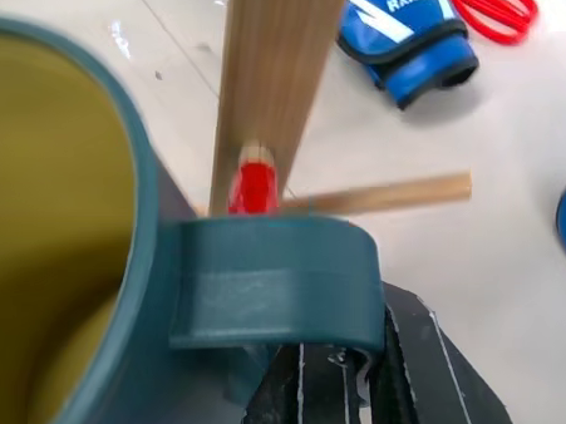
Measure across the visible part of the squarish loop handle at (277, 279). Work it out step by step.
True span ≈ 1.7 cm
Opposite edges: (276, 343), (278, 217)
Span in the image = √((278 − 276)² + (343 − 217)²) = 126 px
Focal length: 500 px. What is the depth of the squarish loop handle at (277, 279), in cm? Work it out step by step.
Distance from the camera = focal length × true span ÷ span in the image = 500 × 1.7 ÷ 126 = 6.7 cm
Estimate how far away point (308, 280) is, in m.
0.07
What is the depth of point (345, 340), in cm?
6.6
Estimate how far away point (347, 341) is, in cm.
6.6
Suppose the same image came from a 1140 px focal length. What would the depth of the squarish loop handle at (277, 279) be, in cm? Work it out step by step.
Distance from the camera = focal length × true span ÷ span in the image = 1140 × 1.7 ÷ 126 = 15.4 cm
